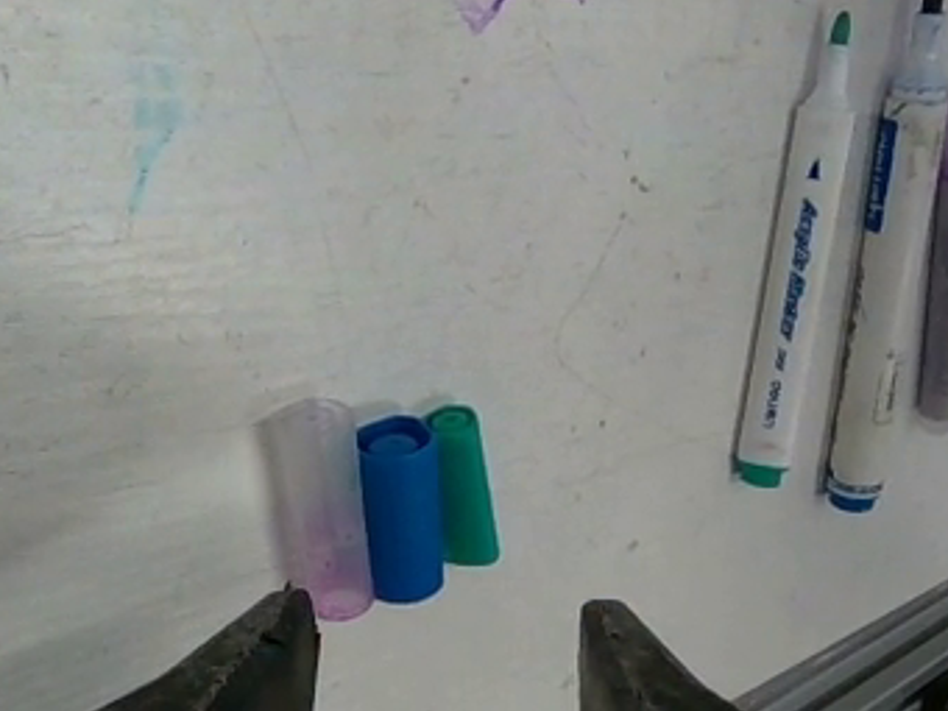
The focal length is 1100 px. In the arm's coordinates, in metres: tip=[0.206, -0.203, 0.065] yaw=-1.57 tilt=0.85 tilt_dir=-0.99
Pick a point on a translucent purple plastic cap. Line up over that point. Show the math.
Translucent purple plastic cap: pixel (316, 506)
Where the gripper would land: (239, 497)
Gap right in the picture ≈ 0.013 m
Gap up in the picture ≈ -0.005 m
Picture right, in the arm's axes = (cos(yaw), sin(yaw)) = (cos(-1.57), sin(-1.57)) = (0.001, -1.000)
Picture up, in the arm's axes = (-sin(yaw), cos(yaw)) = (1.000, 0.001)
Move = gap right × picture right + gap up × picture up = 0.013 × (0.001, -1.000) + (-0.005) × (1.000, 0.001) = (-0.005, -0.013) m
New position = tip + move = (0.206, -0.203) + (-0.005, -0.013) = (0.201, -0.216) m
Distance to move = √((-0.005)² + (-0.013)²) = 0.014 m
Lined up already (within 0.02 m)? 0.014 < 0.02, so yes
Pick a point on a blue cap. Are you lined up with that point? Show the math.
Blue cap: pixel (400, 511)
Where the gripper would land: (239, 497)
Gap right in the picture ≈ 0.023 m
Gap up in the picture ≈ -0.006 m
Picture right, in the arm's axes = (cos(yaw), sin(yaw)) = (cos(-1.57), sin(-1.57)) = (0.001, -1.000)
Picture up, in the arm's axes = (-sin(yaw), cos(yaw)) = (1.000, 0.001)
Move = gap right × picture right + gap up × picture up = 0.023 × (0.001, -1.000) + (-0.006) × (1.000, 0.001) = (-0.006, -0.023) m
New position = tip + move = (0.206, -0.203) + (-0.006, -0.023) = (0.200, -0.226) m
Distance to move = √((-0.006)² + (-0.023)²) = 0.024 m
Lined up (within 0.02 m)? 0.024 ≥ 0.02, so no
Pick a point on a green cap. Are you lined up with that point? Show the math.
Green cap: pixel (464, 486)
Where the gripper would land: (239, 497)
Gap right in the picture ≈ 0.040 m
Gap up in the picture ≈ -0.008 m
Picture right, in the arm's axes = (cos(yaw), sin(yaw)) = (cos(-1.57), sin(-1.57)) = (0.001, -1.000)
Picture up, in the arm's axes = (-sin(yaw), cos(yaw)) = (1.000, 0.001)
Move = gap right × picture right + gap up × picture up = 0.040 × (0.001, -1.000) + (-0.008) × (1.000, 0.001) = (-0.008, -0.040) m
New position = tip + move = (0.206, -0.203) + (-0.008, -0.040) = (0.198, -0.243) m
Distance to move = √((-0.008)² + (-0.040)²) = 0.041 m
Lined up (within 0.02 m)? 0.041 ≥ 0.02, so no
